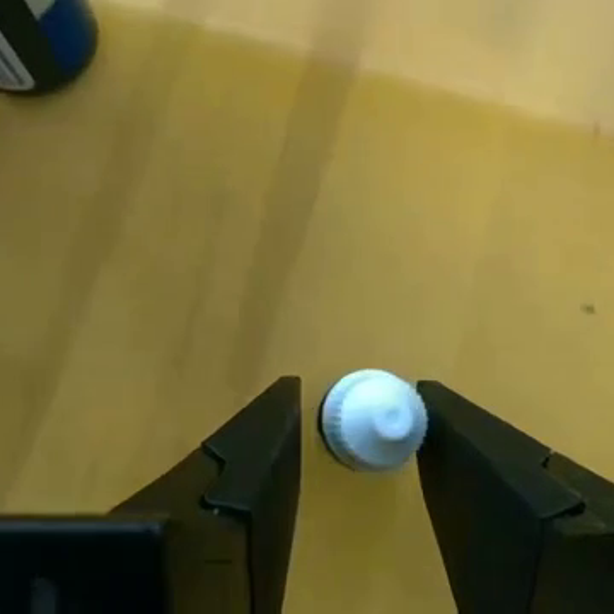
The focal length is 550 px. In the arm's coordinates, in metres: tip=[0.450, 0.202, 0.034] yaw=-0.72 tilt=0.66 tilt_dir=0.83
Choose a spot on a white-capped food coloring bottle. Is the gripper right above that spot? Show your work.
White-capped food coloring bottle: pixel (372, 418)
Spot straight below the gripper: (369, 408)
Gap right in the picture ≈ -0.002 m
Gap up in the picture ≈ -0.004 m
Picture right, in the arm's axes = (cos(yaw), sin(yaw)) = (cos(-0.72), sin(-0.72)) = (0.752, -0.659)
Picture up, in the arm's axes = (-sin(yaw), cos(yaw)) = (0.659, 0.752)
Move = gap right × picture right + gap up × picture up = -0.002 × (0.752, -0.659) + (-0.004) × (0.659, 0.752) = (-0.004, -0.002) m
New position = tip + move = (0.450, 0.202) + (-0.004, -0.002) = (0.446, 0.200) m
Distance to move = √((-0.004)² + (-0.002)²) = 0.004 m
Lined up (within 0.02 m)? 0.004 < 0.02, so yes
